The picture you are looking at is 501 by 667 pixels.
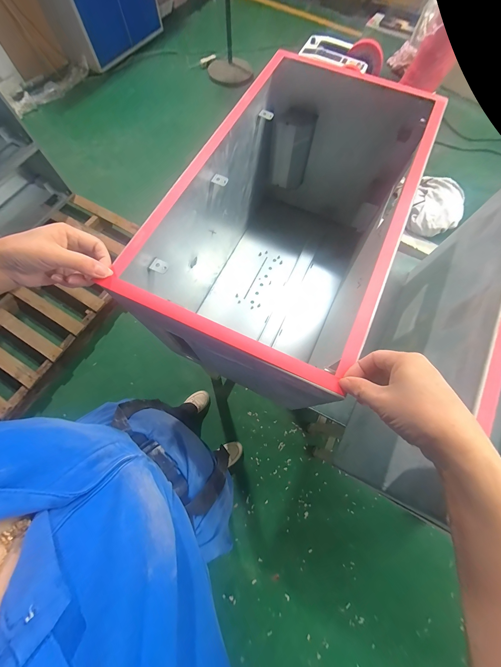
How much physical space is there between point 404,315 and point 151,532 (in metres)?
0.583

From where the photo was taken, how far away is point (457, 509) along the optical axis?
0.159 meters

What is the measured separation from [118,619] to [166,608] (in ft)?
0.124

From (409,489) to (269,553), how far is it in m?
1.093

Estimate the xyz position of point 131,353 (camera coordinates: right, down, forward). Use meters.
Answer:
(-0.659, 0.109, 1.373)

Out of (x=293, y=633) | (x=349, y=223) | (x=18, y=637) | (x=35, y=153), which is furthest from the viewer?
(x=35, y=153)

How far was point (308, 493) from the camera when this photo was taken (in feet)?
3.710

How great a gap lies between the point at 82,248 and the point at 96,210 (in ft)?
5.932

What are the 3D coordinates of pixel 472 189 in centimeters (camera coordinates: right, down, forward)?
(71.3, -46.2, 79.7)

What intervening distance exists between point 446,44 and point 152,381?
1.718 metres

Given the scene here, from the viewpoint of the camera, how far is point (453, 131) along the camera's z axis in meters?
0.853

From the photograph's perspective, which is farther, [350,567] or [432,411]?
[350,567]

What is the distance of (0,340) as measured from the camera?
132.3 cm

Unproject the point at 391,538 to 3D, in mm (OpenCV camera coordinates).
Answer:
(589, 861, 1041)

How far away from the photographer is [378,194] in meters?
0.586

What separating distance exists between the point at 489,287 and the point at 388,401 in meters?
0.264

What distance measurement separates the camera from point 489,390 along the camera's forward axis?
0.261 metres

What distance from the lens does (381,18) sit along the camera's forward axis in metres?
1.130

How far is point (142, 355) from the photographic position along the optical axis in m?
1.373

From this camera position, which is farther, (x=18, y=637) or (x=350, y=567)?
(x=350, y=567)

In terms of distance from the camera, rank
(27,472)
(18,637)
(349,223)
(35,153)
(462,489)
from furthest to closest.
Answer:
(35,153)
(349,223)
(27,472)
(462,489)
(18,637)

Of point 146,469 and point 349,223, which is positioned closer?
point 146,469

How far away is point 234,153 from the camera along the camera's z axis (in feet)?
1.501
